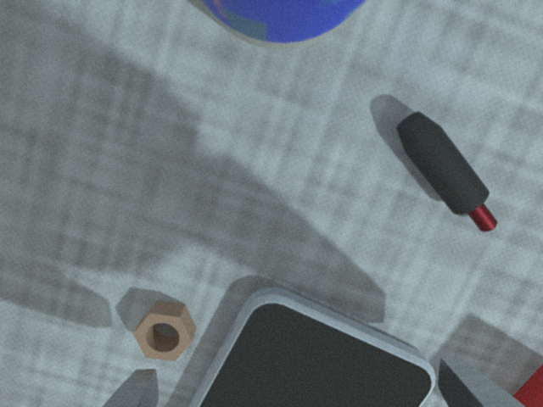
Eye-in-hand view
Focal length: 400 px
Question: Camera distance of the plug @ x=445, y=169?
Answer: Approximately 10.9 cm

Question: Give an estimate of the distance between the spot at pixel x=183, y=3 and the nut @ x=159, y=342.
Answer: Approximately 10.3 cm

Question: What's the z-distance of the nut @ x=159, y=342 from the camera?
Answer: Approximately 13.0 cm

